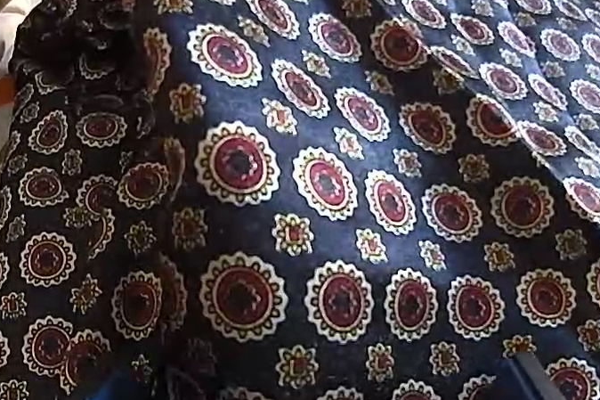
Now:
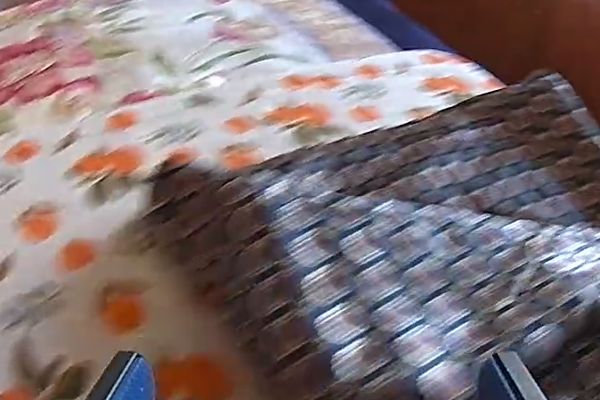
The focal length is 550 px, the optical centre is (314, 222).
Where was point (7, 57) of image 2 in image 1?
out of view
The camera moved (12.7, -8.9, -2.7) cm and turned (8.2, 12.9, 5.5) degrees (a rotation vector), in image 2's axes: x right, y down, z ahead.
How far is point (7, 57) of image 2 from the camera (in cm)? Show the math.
Same point in image 1: out of view, so can't triangulate
Depth by eye ≈ 92.9 cm
